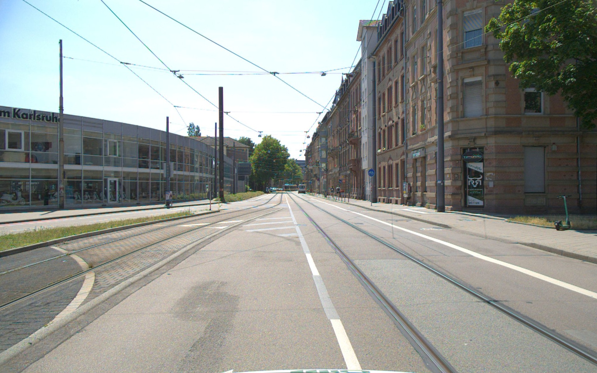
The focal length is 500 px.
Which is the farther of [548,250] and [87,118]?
[87,118]

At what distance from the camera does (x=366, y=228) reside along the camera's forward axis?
1914 cm

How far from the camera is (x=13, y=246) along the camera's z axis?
39.1ft

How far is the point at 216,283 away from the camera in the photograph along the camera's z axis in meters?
8.07

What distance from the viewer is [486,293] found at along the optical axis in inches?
288

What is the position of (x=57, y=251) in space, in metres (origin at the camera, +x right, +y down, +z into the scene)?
(-5.98, 1.59, 12.21)

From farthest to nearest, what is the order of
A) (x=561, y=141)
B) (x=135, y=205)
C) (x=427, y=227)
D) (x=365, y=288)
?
(x=135, y=205)
(x=561, y=141)
(x=427, y=227)
(x=365, y=288)

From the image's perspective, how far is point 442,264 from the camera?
32.8 ft

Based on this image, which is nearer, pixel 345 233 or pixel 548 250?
pixel 548 250

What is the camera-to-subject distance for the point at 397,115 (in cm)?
4142

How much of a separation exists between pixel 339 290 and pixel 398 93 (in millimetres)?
35143

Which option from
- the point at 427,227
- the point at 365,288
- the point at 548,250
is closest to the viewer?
the point at 365,288

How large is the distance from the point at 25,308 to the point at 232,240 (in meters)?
8.33

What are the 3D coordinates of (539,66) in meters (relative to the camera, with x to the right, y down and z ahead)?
(9.07, -4.26, 19.26)

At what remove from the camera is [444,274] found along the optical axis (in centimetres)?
902

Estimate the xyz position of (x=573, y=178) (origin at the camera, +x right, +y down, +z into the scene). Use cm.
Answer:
(1428, -25, 2652)

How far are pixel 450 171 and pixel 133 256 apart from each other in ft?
68.4

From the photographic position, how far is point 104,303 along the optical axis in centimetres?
644

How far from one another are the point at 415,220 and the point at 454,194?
499cm

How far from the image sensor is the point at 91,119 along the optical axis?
1665 inches

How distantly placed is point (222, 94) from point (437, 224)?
41.6 metres

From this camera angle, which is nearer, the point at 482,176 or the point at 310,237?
the point at 310,237

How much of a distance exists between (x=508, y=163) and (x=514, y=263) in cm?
1743
